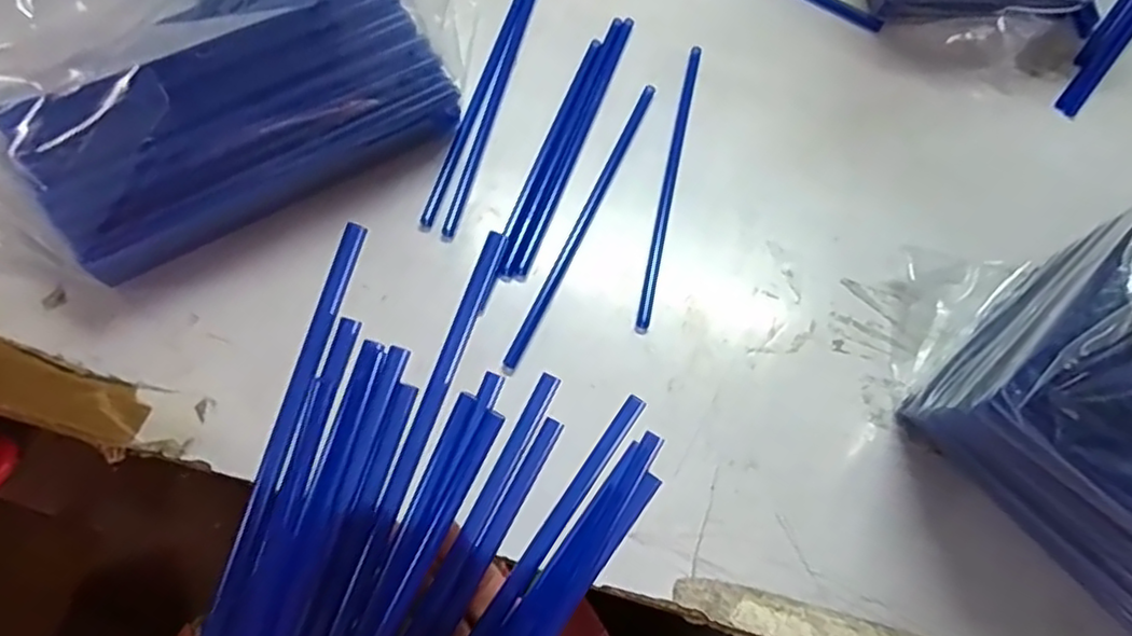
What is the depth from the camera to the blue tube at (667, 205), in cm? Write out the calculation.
Edges: (696, 46), (640, 333)
Real size across the view ≈ 20.8 cm
Size in pixels = √((696 - 640)² + (333 - 46)²) = 292 px
Focal length ≈ 680 px
Depth = focal length × real size / size in pixels = 680 × 20.8 / 292 = 48.4 cm
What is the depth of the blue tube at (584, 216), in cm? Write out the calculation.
Edges: (653, 87), (506, 372)
Real size across the view ≈ 21.9 cm
Size in pixels = √((653 - 506)² + (372 - 87)²) = 321 px
Depth = focal length × real size / size in pixels = 680 × 21.9 / 321 = 46.4 cm
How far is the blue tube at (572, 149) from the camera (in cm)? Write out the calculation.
Edges: (620, 19), (508, 278)
Real size across the view ≈ 20.4 cm
Size in pixels = √((620 - 508)² + (278 - 19)²) = 282 px
Depth = focal length × real size / size in pixels = 680 × 20.4 / 282 = 49.2 cm
